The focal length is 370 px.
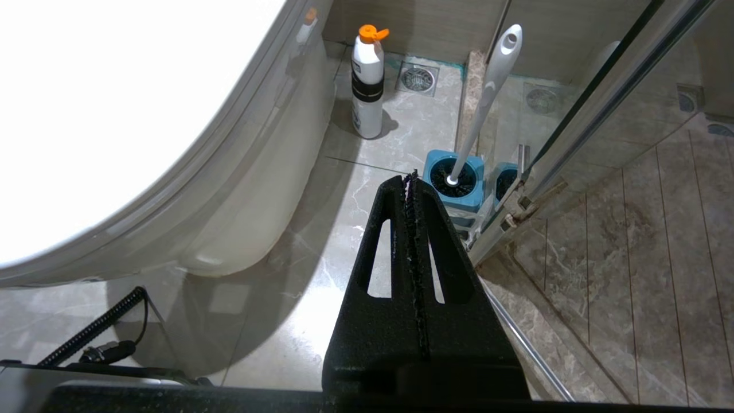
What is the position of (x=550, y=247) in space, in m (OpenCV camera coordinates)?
(0.331, 0.073, 0.665)

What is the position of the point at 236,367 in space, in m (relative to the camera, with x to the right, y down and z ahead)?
(-0.223, 0.275, 0.630)

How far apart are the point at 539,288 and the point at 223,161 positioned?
0.546 metres

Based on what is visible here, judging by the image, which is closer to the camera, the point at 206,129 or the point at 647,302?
the point at 206,129

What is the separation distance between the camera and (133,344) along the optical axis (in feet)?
1.808

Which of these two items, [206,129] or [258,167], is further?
[258,167]

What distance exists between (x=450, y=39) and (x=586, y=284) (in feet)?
1.939

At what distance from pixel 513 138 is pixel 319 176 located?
15.85 inches

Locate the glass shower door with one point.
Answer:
(602, 108)

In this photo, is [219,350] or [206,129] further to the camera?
[219,350]

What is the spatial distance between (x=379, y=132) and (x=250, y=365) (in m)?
0.518

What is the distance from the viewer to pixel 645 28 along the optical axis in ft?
0.744

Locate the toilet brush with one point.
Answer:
[488,92]

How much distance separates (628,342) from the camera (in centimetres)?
59.4

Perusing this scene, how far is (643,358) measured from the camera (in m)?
0.582

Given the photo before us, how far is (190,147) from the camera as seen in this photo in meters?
0.335

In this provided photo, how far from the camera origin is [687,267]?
25.33 inches

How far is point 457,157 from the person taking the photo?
580mm

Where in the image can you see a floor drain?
(417,78)

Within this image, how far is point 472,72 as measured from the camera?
2.718 ft

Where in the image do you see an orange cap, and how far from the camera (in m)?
[368, 34], 0.594 m
